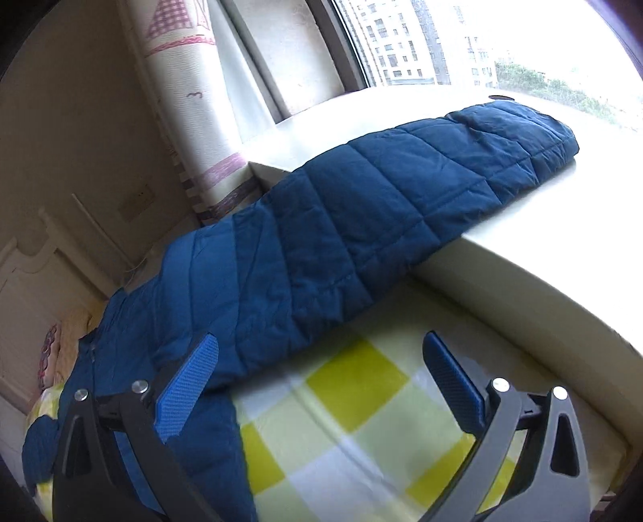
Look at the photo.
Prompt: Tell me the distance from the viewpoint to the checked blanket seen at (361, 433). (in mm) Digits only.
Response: 128

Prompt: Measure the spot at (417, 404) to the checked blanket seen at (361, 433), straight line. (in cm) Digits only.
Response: 3.9

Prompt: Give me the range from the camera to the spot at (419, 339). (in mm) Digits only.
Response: 156

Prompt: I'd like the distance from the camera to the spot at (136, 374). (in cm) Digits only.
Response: 20.3

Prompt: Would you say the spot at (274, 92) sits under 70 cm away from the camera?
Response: yes

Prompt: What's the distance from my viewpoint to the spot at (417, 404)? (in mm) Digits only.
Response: 128

